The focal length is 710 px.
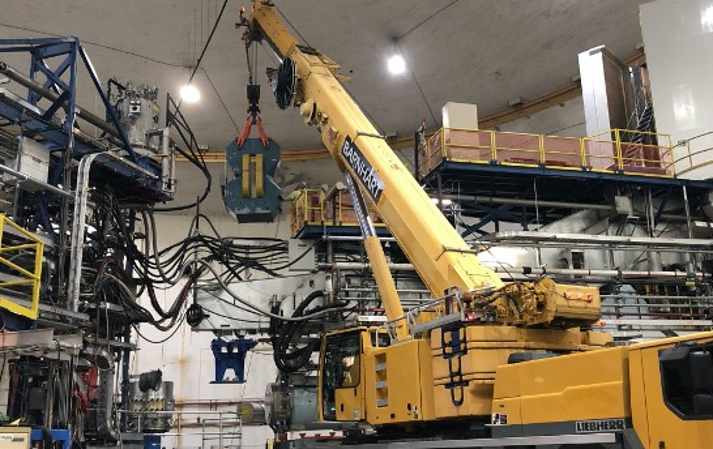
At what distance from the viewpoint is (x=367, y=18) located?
21.8m

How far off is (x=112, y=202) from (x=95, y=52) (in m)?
11.0

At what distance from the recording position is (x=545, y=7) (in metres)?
21.0

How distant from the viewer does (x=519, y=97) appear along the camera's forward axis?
83.0 feet

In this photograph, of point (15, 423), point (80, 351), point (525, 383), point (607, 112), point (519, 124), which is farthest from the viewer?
point (519, 124)

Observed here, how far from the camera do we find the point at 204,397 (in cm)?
2683

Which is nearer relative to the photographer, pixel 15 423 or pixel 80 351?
pixel 15 423

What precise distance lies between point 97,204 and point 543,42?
594 inches

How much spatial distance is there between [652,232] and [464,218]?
732 cm

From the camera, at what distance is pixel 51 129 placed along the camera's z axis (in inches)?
431

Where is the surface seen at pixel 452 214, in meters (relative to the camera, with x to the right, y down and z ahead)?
(2.40, -0.24, 17.61)

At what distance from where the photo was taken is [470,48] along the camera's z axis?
2285 centimetres

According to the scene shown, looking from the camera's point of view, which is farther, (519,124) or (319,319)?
(519,124)

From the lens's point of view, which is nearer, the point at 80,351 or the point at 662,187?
the point at 80,351

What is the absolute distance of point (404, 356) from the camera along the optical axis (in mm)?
8992

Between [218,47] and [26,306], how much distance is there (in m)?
14.7

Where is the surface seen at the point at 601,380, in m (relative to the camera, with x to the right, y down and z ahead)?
(2.28, 1.45, 6.50)

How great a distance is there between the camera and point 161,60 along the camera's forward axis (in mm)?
23294

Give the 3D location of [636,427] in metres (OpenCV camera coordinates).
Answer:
(2.44, 1.77, 6.06)

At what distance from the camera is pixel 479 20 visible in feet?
70.7

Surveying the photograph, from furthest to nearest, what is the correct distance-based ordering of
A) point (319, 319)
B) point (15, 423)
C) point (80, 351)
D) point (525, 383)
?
1. point (319, 319)
2. point (80, 351)
3. point (15, 423)
4. point (525, 383)

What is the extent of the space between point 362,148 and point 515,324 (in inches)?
159

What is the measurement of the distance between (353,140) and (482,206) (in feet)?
26.3
